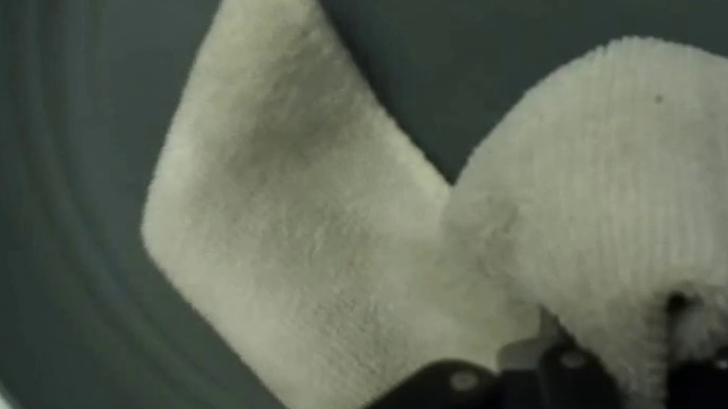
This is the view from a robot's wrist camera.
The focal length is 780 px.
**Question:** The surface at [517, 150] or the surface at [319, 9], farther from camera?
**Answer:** The surface at [319, 9].

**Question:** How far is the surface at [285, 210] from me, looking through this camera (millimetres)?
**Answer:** Approx. 192 millimeters.

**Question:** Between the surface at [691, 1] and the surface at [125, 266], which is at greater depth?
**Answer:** The surface at [125, 266].

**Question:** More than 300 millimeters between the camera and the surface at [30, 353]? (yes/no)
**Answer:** No.

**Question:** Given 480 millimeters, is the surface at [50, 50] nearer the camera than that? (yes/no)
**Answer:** Yes.

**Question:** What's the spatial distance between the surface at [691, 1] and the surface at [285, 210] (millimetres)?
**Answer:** Approx. 107 millimeters.

